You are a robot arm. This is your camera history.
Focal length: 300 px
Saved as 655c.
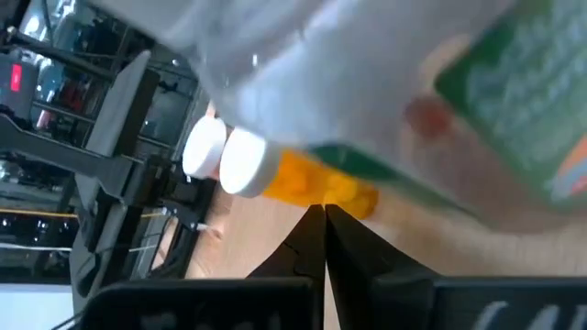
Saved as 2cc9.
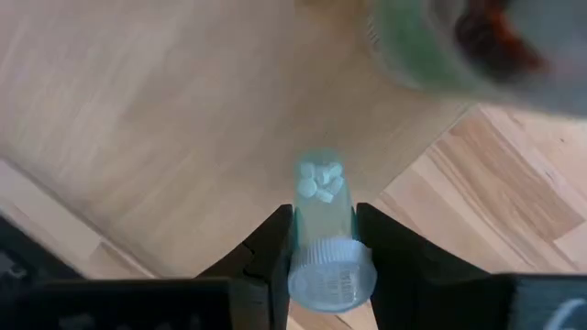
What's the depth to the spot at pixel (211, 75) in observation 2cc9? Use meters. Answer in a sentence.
The spot at pixel (211, 75) in observation 2cc9 lies at roughly 0.13 m from the camera.
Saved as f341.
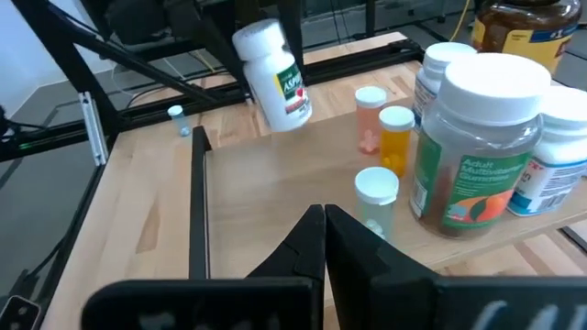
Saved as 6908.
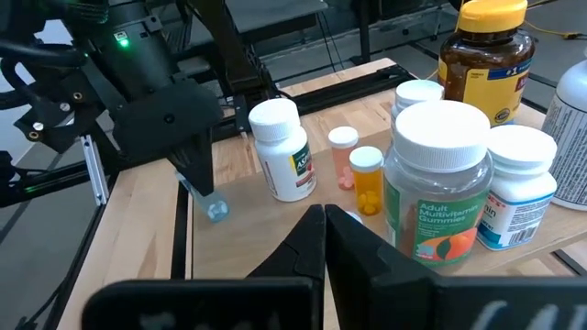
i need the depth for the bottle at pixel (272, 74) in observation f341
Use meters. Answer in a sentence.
The depth of the bottle at pixel (272, 74) in observation f341 is 0.23 m.
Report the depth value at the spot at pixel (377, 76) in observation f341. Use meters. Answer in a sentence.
The estimated depth of the spot at pixel (377, 76) in observation f341 from the camera is 0.68 m.
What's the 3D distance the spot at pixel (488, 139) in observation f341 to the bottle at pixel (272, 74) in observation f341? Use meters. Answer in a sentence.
The 3D distance between the spot at pixel (488, 139) in observation f341 and the bottle at pixel (272, 74) in observation f341 comes to 0.15 m.
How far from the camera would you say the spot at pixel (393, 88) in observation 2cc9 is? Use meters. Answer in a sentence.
Relative to the camera, the spot at pixel (393, 88) in observation 2cc9 sits at a depth of 0.13 m.
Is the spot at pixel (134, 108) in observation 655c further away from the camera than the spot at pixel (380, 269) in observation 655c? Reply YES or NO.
YES
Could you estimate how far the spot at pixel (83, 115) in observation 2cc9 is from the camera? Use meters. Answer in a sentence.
By my estimate, the spot at pixel (83, 115) in observation 2cc9 is 0.15 m from the camera.
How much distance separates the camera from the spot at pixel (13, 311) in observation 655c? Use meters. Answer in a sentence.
The z-distance from the camera to the spot at pixel (13, 311) in observation 655c is 2.66 m.
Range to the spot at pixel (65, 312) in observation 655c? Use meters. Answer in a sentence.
The distance between the camera and the spot at pixel (65, 312) in observation 655c comes out to 2.87 m.
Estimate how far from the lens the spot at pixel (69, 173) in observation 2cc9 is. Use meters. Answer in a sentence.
The spot at pixel (69, 173) in observation 2cc9 appears at a camera distance of 0.16 m.
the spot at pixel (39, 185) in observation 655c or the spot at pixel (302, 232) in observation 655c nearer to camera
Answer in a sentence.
When the spot at pixel (39, 185) in observation 655c and the spot at pixel (302, 232) in observation 655c are compared by distance to the camera, the closer is the spot at pixel (302, 232) in observation 655c.
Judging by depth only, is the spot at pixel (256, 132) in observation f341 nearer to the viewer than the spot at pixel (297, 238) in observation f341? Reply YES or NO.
NO
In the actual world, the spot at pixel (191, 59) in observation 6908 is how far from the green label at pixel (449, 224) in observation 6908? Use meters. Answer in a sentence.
The straight-line distance between the spot at pixel (191, 59) in observation 6908 and the green label at pixel (449, 224) in observation 6908 is 1.10 m.
